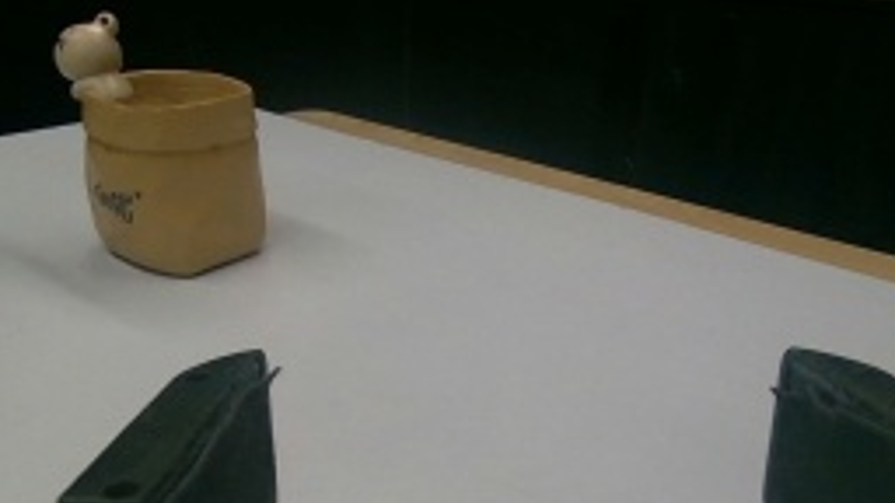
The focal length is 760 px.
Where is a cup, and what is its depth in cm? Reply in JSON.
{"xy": [176, 179], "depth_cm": 32.5}
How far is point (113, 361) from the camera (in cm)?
28.2
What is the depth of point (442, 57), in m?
1.533
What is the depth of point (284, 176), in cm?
48.7
